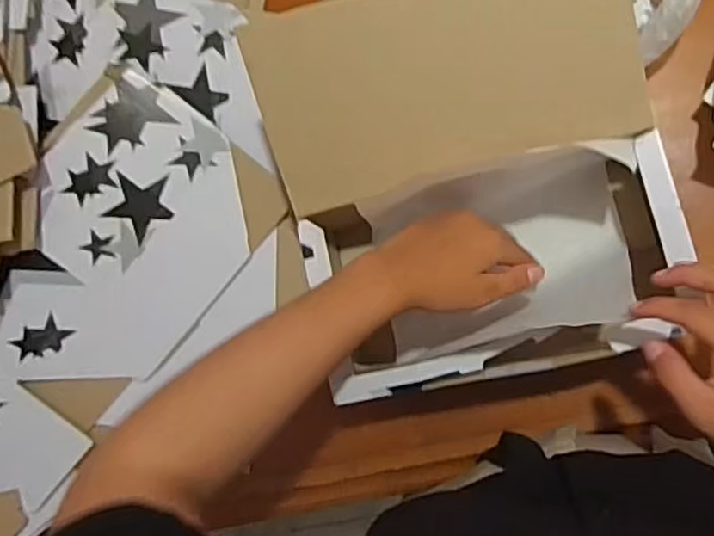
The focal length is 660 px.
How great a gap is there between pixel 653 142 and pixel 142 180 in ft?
1.422

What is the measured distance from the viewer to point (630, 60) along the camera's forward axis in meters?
0.439

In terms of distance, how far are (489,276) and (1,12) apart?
480 mm

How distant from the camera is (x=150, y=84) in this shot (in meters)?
0.604

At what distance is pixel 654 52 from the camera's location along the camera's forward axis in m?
0.512

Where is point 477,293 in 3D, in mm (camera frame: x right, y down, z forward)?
(87, 18, 461)

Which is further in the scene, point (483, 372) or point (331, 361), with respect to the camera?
point (483, 372)

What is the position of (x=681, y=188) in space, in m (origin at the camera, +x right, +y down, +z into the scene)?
(0.289, -0.070, 0.546)

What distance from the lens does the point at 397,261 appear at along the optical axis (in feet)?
1.493

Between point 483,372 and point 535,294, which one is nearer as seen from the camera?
point 483,372

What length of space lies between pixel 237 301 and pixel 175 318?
0.183 feet

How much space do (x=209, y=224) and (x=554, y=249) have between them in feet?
1.016

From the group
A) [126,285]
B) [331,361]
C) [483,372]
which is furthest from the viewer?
[126,285]

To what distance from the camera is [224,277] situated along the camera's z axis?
2.039ft

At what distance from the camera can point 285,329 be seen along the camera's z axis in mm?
425

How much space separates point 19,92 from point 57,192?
0.093 m

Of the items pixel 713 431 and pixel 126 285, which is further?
pixel 126 285

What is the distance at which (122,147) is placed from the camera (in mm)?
609

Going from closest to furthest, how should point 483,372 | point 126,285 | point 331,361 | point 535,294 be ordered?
point 331,361
point 483,372
point 535,294
point 126,285

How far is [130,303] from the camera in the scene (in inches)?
24.60

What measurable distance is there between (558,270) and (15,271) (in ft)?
1.535

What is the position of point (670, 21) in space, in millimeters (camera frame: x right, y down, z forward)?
(256, -202, 495)

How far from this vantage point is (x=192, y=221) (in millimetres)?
619
